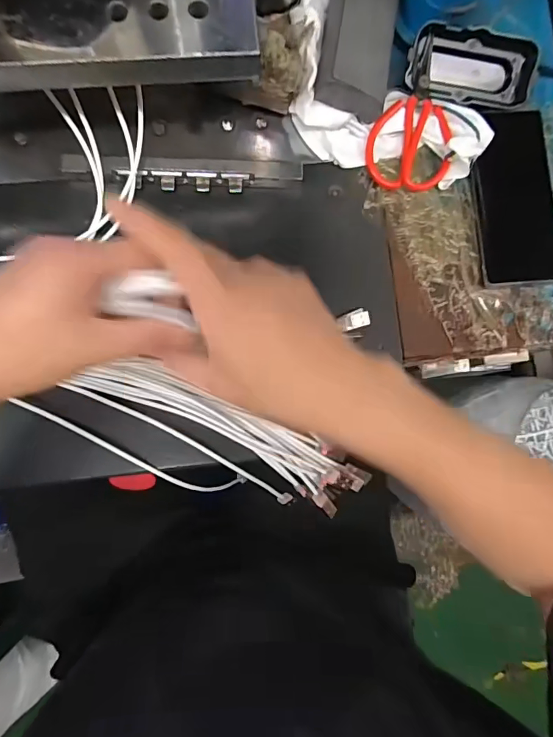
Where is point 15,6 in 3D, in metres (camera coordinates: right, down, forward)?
(-0.158, -0.218, 0.279)

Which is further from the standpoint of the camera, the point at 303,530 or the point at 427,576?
the point at 427,576

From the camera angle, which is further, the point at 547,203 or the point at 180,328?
the point at 547,203

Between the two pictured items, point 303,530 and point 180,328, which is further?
point 303,530

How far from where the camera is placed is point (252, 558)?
531mm

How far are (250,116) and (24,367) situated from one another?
0.311 meters

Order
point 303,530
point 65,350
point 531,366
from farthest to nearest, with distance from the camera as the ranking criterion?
point 531,366 → point 303,530 → point 65,350

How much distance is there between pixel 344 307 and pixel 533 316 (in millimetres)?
175

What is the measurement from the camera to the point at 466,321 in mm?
408

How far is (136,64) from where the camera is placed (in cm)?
29.3

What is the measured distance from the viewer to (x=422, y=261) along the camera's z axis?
0.410 m

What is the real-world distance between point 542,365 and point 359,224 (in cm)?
99.7

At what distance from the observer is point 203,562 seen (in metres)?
0.521

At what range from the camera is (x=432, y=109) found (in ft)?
1.339

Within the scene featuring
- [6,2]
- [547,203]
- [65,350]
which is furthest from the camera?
[547,203]

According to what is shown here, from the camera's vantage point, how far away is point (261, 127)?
1.376ft

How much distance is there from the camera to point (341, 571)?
20.28 inches

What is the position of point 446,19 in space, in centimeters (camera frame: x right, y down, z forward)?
(14.5, -29.8, 39.8)

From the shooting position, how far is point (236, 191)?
1.316 feet

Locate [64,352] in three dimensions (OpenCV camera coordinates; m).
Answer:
(-0.114, -0.009, 0.242)

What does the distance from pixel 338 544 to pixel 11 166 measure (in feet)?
1.708

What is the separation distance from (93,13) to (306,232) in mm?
206

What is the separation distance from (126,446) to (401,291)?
11.16 inches
